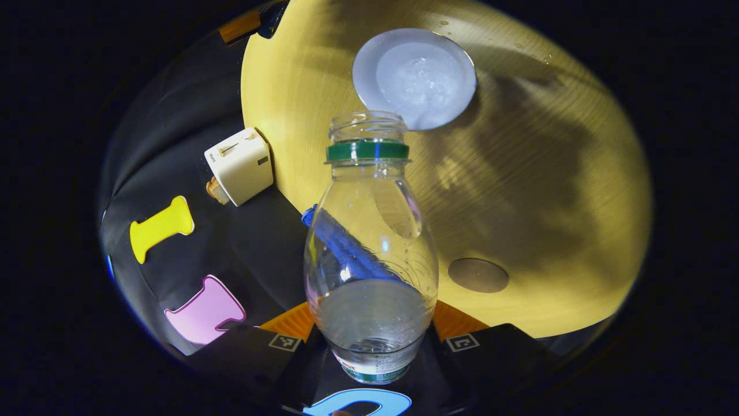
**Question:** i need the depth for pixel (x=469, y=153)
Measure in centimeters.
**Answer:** 14.4 centimeters or so.

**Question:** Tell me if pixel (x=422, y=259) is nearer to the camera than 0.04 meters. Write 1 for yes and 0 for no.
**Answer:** 0

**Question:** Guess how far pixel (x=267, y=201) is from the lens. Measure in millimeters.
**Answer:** 514 millimeters or so.

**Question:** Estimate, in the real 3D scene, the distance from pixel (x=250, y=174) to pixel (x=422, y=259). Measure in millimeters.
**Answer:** About 503 millimeters apart.

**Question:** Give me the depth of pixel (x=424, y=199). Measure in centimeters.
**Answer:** About 21.8 centimeters.

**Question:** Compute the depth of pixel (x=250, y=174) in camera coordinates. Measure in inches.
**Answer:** 16.4 inches.

